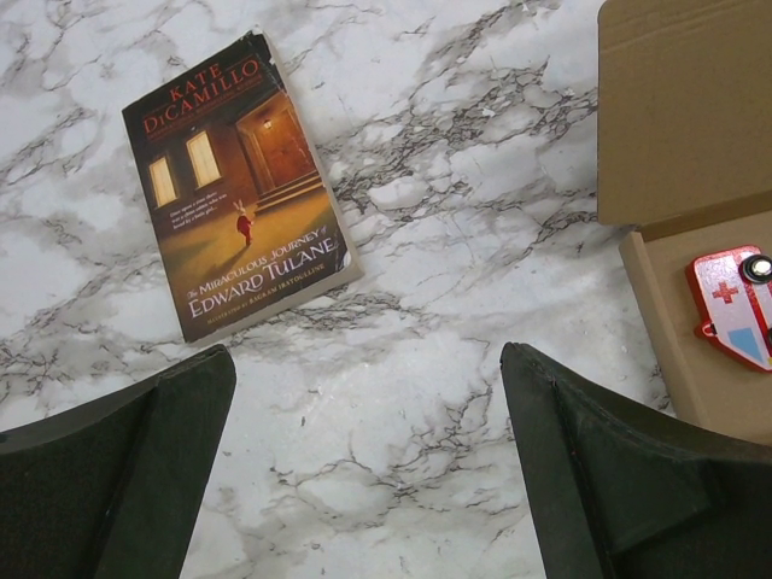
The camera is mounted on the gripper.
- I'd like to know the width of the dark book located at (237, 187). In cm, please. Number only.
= 13.0
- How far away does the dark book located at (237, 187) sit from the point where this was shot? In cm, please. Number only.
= 32.5
